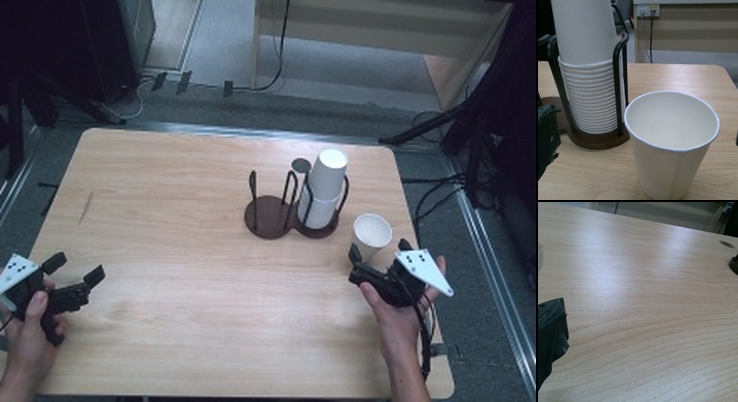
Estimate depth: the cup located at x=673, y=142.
203 millimeters.
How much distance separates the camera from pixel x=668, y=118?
190 millimeters.
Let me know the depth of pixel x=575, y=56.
186 millimeters.
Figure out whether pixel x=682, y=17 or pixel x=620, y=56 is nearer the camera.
Pixel x=620, y=56.
